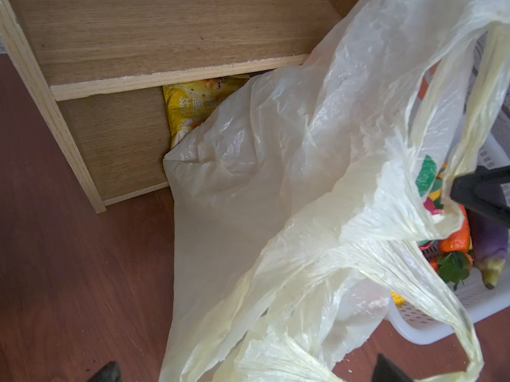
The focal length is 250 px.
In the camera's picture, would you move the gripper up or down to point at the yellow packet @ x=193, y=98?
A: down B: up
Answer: B: up
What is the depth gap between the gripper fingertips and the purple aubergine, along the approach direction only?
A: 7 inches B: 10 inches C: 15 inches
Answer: B: 10 inches
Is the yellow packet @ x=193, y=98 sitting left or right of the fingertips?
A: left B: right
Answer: A: left
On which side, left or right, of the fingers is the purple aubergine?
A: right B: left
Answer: A: right
